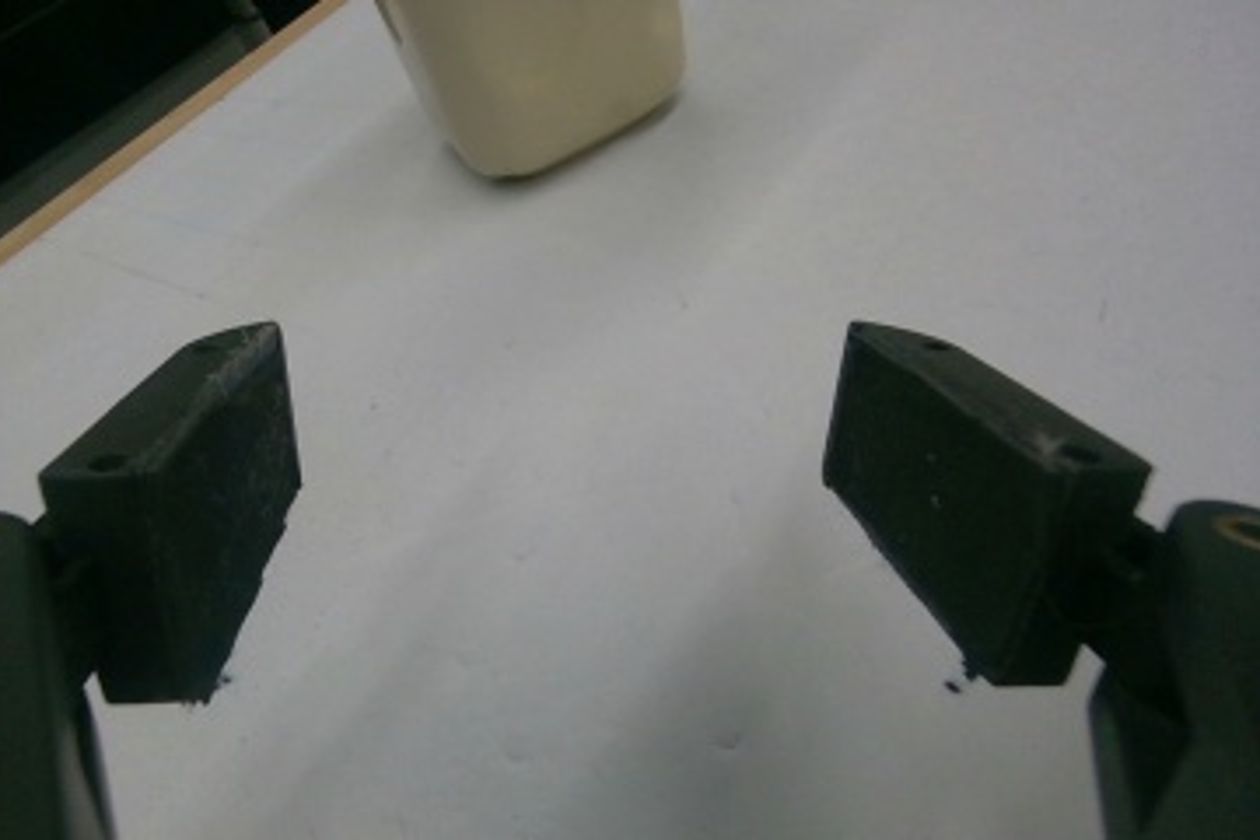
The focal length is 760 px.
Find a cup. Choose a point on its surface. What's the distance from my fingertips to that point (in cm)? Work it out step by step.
Where the fingertips would meet: pixel (559, 388), depth ≈ 10.8 cm
Cup: pixel (544, 71), depth ≈ 22.4 cm
Ahead = object depth − fingertip depth = 22.4 − 10.8 = 11.6 cm
Right of the fingertips ≈ 0.1 cm
Down from the fingertips ≈ -9.9 cm
Distance = √(ahead² + right² + down²) = √(11.6² + 0.1² + (-9.9)²) = 15.3 cm
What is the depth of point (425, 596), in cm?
15.9
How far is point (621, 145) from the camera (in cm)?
25.0
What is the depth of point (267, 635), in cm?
16.5
